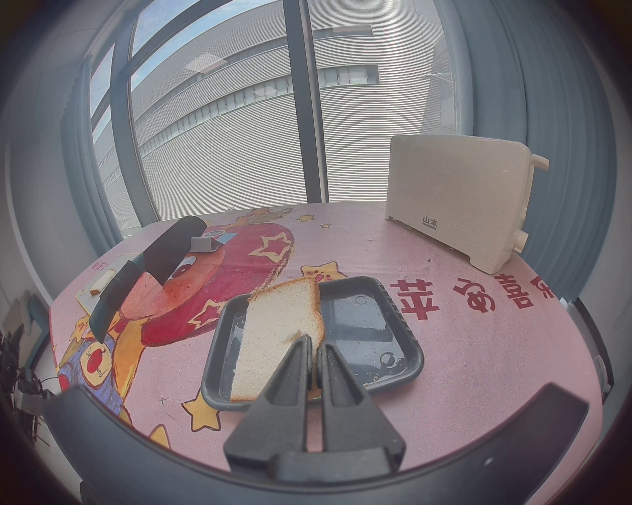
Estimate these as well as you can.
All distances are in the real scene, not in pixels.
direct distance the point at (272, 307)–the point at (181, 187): 1300 mm
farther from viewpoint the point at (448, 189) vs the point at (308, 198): the point at (308, 198)
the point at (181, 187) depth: 935 mm
